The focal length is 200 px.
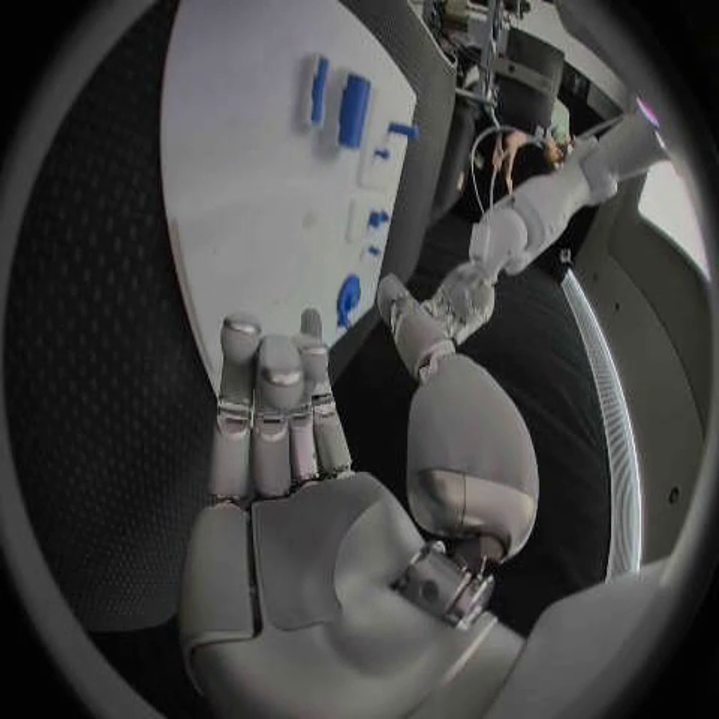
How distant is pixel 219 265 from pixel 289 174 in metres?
0.087

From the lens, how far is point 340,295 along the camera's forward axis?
1.022 ft

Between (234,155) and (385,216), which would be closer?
(234,155)

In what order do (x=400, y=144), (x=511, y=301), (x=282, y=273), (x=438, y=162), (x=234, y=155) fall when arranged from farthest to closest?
(x=511, y=301), (x=438, y=162), (x=400, y=144), (x=282, y=273), (x=234, y=155)

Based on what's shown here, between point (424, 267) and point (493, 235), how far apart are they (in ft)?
4.236

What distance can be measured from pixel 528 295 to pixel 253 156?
83.44 inches

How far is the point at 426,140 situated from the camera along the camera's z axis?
0.344 m

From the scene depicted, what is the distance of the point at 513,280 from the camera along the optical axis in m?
1.485

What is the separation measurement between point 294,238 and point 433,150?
19.87 inches

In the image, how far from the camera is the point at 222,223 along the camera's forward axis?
113 mm

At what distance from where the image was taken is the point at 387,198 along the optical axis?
31.0 centimetres

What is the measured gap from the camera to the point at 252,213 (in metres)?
0.131

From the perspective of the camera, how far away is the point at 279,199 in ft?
0.480

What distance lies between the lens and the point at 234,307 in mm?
152

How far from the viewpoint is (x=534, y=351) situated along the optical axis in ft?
3.659

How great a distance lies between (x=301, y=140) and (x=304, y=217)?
6.3 centimetres

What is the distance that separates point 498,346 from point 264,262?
4.605 feet

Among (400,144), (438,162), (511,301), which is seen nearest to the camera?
(400,144)

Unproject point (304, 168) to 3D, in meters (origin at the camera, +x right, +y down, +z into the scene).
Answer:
(-0.047, -0.141, 0.151)

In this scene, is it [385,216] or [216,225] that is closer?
[216,225]

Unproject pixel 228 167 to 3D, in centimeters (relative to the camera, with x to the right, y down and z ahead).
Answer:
(-8.7, -10.5, 9.7)

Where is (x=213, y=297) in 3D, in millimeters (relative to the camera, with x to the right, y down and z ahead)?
(-110, -38, 130)

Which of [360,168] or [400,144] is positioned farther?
[400,144]
